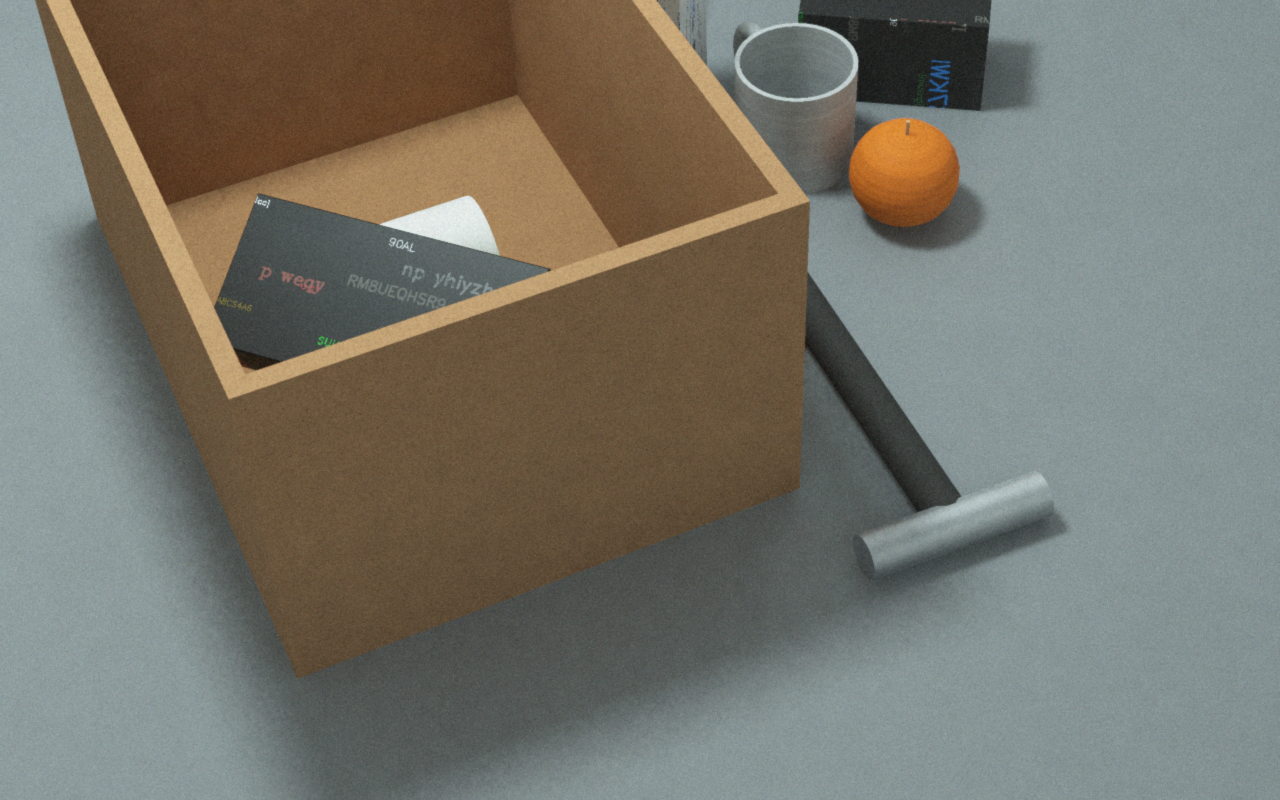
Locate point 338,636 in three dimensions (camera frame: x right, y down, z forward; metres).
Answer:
(-0.159, 0.125, 1.173)

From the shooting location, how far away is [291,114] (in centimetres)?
142.7

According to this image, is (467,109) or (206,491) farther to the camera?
(467,109)

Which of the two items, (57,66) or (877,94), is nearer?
(57,66)

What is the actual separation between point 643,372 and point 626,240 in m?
0.255

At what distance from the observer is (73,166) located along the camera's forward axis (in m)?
1.467

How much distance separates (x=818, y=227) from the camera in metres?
1.406

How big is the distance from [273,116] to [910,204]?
408mm

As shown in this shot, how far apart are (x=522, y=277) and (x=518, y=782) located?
275mm

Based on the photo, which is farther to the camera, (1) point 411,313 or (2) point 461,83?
(2) point 461,83

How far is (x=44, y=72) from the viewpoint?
5.032 feet

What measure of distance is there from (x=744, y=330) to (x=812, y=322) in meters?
0.179

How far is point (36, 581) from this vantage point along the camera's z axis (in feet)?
4.044

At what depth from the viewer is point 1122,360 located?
4.334 feet

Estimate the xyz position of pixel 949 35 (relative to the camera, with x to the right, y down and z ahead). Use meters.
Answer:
(0.199, -0.235, 1.434)

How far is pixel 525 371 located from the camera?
1.095 meters

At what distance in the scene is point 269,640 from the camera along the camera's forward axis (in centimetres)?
120.0

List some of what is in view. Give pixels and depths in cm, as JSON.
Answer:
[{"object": "hammer", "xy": [912, 464], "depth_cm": 123.9}, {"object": "box", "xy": [912, 48], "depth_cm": 144.7}]
